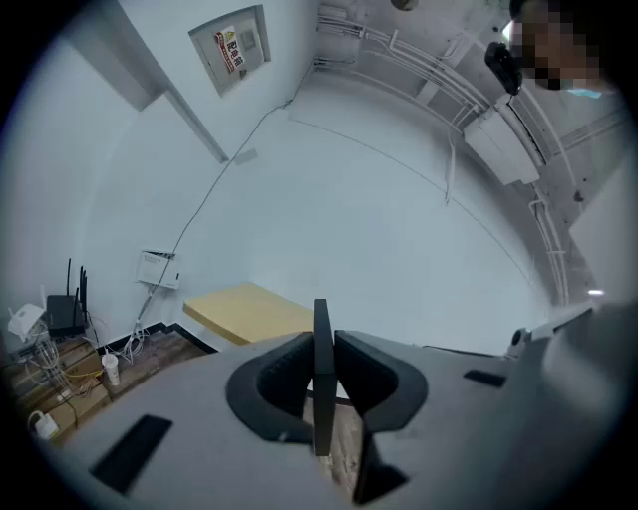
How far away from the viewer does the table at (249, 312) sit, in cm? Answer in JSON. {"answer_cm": 57}
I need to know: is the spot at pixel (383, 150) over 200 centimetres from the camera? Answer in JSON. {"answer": false}
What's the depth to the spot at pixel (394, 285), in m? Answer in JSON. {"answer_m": 1.05}
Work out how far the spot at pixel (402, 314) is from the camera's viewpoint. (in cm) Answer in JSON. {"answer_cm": 104}
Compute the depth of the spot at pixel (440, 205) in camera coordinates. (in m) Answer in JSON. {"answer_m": 1.12}
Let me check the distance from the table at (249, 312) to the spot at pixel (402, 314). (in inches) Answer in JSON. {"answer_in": 42}
